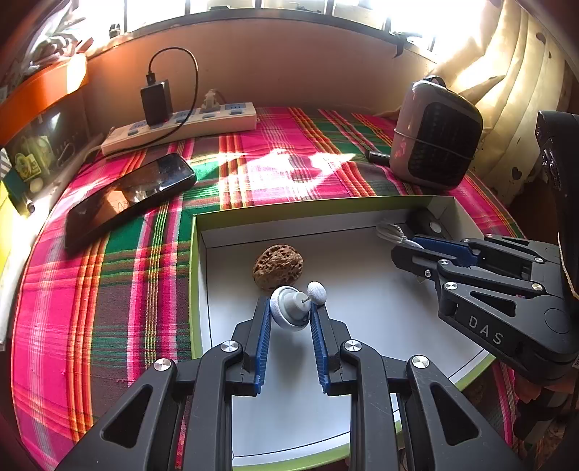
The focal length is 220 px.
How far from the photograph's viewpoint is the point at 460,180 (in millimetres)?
221

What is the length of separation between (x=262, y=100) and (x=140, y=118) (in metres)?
0.269

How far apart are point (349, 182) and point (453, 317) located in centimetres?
18.1

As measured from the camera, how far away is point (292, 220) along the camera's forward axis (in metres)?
0.157

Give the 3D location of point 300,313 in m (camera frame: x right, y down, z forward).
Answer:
(0.006, 0.033, 0.108)

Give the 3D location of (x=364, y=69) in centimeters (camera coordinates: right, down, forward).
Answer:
(16.0, -37.9, 34.7)

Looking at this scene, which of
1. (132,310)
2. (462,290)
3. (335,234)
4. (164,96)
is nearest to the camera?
(462,290)

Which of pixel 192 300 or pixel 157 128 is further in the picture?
pixel 157 128

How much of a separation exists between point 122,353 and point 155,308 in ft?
0.138

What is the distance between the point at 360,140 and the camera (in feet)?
1.026

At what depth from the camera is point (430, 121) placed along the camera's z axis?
6.87 inches

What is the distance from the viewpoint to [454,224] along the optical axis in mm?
184

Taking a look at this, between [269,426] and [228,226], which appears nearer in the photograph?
[269,426]

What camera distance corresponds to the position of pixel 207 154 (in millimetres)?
241

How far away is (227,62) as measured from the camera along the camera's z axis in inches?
12.12

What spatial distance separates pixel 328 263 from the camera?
0.521 ft

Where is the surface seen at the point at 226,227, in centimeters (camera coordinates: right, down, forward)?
(-4.3, -1.3, 14.7)

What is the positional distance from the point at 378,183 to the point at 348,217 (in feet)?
0.326

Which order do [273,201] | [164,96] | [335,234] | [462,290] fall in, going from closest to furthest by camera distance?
[462,290] < [335,234] < [273,201] < [164,96]

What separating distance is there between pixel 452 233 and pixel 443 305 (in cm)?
14.7

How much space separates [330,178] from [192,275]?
0.577 feet

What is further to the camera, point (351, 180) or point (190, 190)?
point (351, 180)

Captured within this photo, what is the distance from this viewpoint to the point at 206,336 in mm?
110
